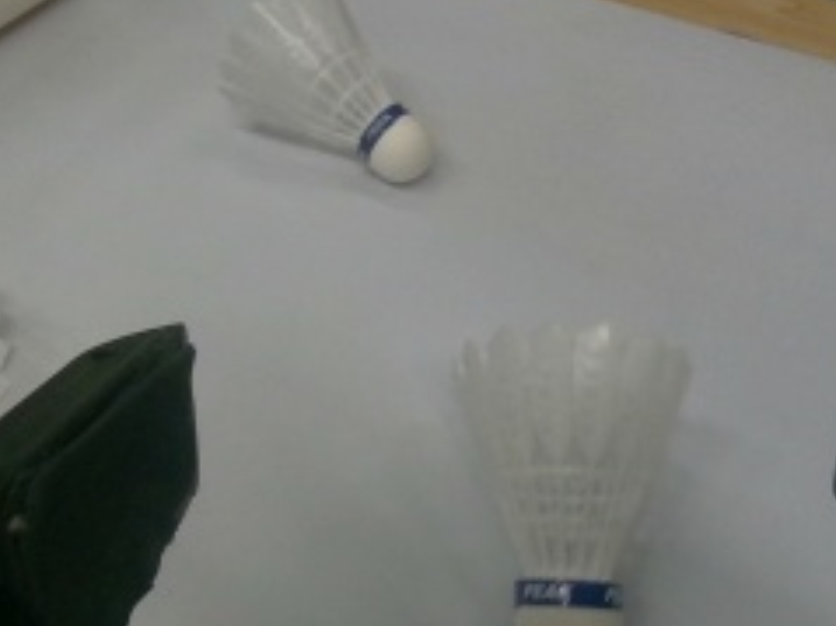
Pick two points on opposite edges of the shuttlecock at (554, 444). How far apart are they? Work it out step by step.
True size ≈ 7.1 cm
Edge pixels: (513, 619), (582, 330)
Size in the image = √((582 − 513)² + (619 − 330)²) = 297 px
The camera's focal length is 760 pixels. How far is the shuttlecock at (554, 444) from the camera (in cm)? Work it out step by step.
Depth = focal length × true size / size in the image = 760 × 7.1 / 297 = 18.2 cm
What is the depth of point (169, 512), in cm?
8.3
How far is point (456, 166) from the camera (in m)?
0.306
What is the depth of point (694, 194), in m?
0.295
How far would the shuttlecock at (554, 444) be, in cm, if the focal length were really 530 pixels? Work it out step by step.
Depth = focal length × true size / size in the image = 530 × 7.1 / 297 = 12.7 cm
